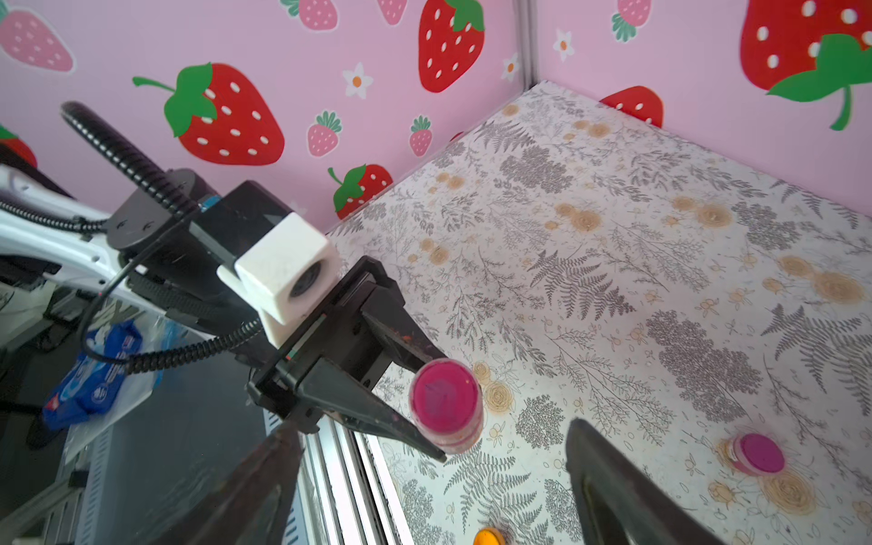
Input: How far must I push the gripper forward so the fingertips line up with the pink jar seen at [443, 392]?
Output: 3.6 centimeters
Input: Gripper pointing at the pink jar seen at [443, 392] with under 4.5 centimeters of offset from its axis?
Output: yes
